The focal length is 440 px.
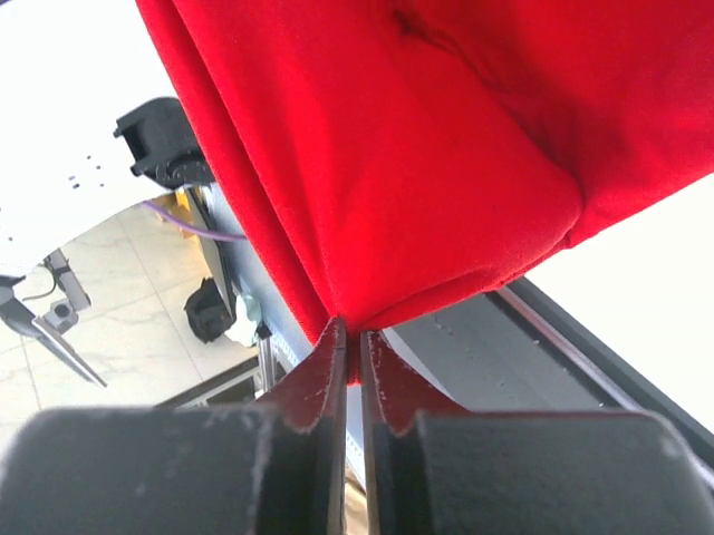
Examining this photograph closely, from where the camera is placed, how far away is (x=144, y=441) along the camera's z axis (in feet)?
0.11

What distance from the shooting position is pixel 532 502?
30mm

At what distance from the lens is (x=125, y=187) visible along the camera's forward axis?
452mm

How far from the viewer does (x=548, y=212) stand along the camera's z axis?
17.5 cm

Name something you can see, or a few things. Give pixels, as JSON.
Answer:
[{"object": "fabric", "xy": [424, 146]}]

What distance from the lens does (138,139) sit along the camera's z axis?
16.93 inches

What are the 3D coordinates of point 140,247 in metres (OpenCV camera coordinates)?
(-1.592, -0.176, 3.166)

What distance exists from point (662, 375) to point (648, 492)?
10.08 inches

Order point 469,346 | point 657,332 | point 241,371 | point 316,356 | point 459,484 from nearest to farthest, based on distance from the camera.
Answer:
point 459,484
point 316,356
point 657,332
point 469,346
point 241,371

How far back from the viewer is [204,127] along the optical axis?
16.1 centimetres

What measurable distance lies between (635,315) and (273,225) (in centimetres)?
20.1

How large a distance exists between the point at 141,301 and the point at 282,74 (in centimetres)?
307.0

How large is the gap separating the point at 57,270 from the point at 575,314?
2.399 ft

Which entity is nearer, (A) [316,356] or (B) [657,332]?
(A) [316,356]

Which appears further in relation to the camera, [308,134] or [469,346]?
[469,346]

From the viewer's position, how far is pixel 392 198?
0.494ft

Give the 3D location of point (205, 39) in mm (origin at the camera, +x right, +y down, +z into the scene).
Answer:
(-51, -78, 145)

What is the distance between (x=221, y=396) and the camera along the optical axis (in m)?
2.68
